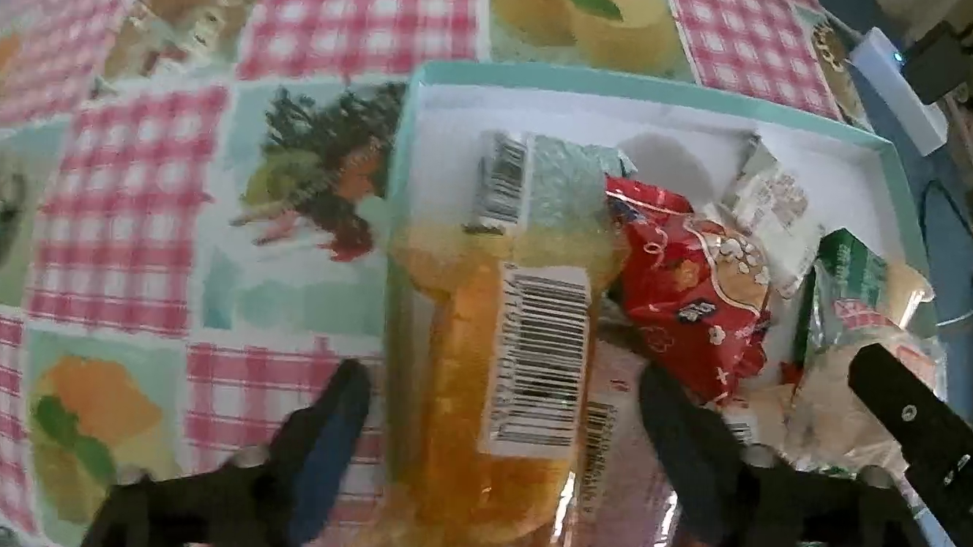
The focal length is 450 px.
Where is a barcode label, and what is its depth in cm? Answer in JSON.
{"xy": [504, 392], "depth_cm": 9.8}
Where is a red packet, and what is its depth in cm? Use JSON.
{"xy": [694, 289], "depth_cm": 13.5}
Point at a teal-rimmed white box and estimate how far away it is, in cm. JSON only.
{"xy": [650, 91], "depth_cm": 18.0}
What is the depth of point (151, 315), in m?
0.146
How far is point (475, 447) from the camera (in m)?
0.094
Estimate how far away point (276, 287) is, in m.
0.159
